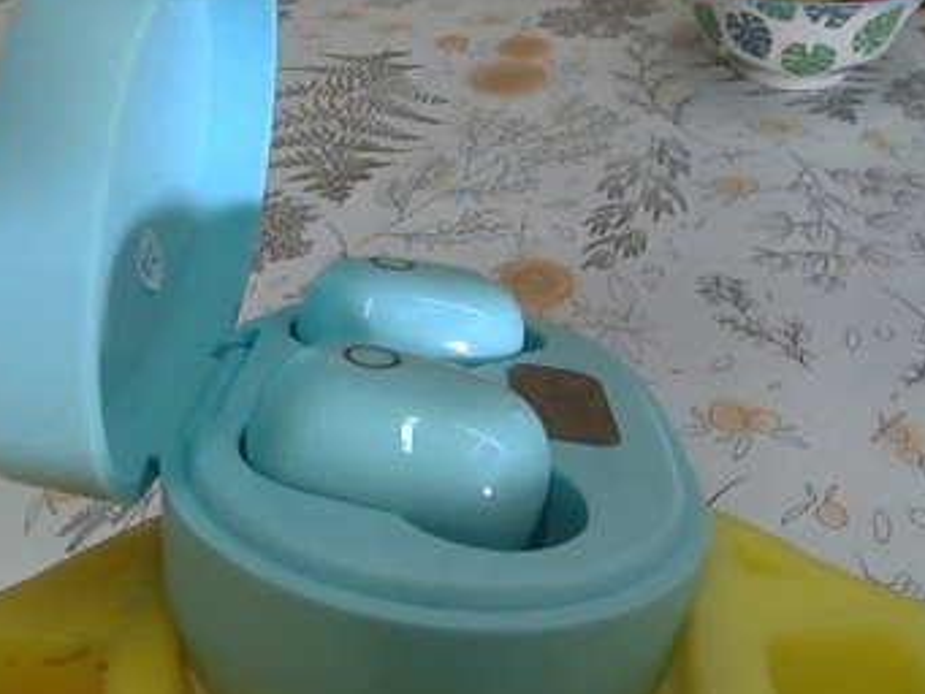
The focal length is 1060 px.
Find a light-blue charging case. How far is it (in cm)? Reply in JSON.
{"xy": [391, 657], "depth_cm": 5.9}
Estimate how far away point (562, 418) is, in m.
0.083
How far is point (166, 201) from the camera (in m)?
0.090
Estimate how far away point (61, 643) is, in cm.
6.7
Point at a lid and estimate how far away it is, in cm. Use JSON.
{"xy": [82, 196], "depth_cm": 5.6}
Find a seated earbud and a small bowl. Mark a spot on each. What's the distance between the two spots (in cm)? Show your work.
Seated earbud: at (378, 426), depth ≈ 6.8 cm
Small bowl: at (782, 42), depth ≈ 46.5 cm
Difference across the image ≈ 18.1 cm
Depth difference = 46.5 - 6.8 = 39.7 cm
Straight-line distance = √(difference across the image² + depth difference²) = √(18.1² + 39.7²) = 43.6 cm
